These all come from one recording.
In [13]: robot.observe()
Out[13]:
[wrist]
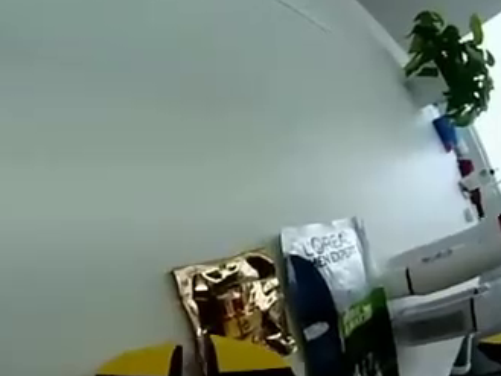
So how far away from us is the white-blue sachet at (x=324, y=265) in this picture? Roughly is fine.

Roughly 0.21 m.

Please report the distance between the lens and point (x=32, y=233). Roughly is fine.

I'd estimate 0.10 m.

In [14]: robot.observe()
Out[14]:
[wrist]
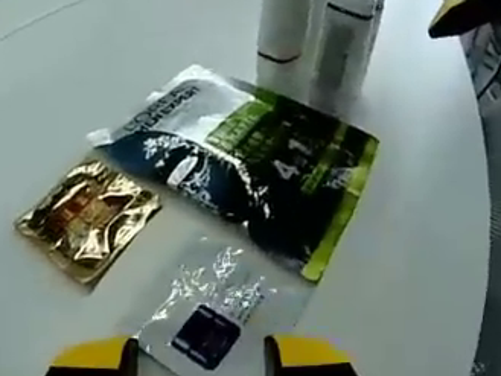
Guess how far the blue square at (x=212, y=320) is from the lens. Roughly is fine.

Roughly 0.13 m.

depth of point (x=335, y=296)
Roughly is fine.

0.15 m from the camera.

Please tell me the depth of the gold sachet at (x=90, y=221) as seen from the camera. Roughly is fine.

I'd say 0.15 m.

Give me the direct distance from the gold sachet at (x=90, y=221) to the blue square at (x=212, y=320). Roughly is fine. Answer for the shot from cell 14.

They're about 0.08 m apart.

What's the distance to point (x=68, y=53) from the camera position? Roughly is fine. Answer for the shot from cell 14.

0.27 m.

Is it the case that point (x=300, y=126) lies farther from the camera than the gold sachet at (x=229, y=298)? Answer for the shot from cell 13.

Yes.

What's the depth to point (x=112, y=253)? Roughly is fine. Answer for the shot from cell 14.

Somewhere near 0.14 m.

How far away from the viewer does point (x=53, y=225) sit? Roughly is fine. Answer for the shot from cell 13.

It's 0.11 m away.

